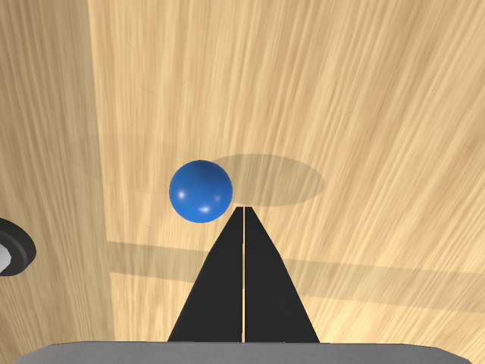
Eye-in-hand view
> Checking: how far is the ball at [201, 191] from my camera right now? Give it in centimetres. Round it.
about 26 centimetres
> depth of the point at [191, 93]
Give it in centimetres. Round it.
about 28 centimetres
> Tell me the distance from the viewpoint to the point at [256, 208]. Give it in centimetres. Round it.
about 34 centimetres
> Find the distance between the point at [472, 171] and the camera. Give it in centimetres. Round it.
about 31 centimetres
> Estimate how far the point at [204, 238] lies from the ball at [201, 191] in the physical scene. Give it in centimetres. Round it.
about 12 centimetres
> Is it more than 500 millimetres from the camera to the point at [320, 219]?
nope
